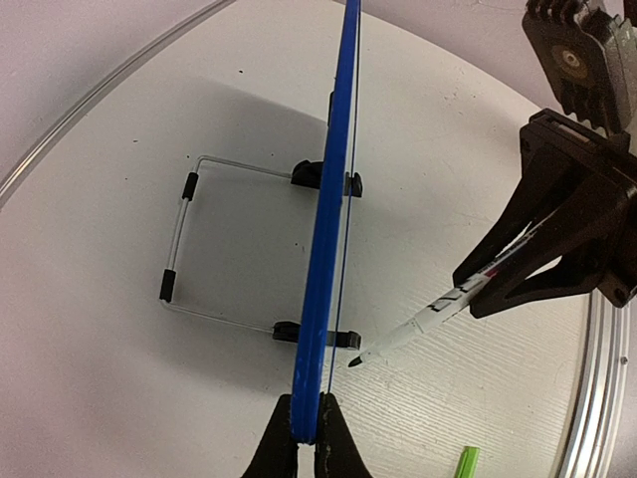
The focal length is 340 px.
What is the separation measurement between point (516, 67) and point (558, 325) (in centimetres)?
48.4

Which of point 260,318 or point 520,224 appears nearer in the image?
point 520,224

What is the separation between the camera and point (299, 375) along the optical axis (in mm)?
67

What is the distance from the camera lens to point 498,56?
1.713ft

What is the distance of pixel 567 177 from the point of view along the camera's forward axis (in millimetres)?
127

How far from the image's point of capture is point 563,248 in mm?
114

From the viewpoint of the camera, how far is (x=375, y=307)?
12.05 inches

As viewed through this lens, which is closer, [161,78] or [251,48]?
[161,78]

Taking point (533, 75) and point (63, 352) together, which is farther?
point (533, 75)

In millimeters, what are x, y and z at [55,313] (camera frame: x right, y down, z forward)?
(-242, 76, 254)

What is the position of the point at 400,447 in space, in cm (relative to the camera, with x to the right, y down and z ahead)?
(8.0, 18.9, 25.0)

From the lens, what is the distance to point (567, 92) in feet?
0.323

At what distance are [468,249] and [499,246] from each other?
0.228 meters

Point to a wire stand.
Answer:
(179, 239)

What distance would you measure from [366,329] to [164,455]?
0.210 meters

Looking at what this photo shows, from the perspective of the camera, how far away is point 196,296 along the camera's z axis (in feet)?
0.939

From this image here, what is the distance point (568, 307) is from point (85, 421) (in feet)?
1.787

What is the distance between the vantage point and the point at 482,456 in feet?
0.824
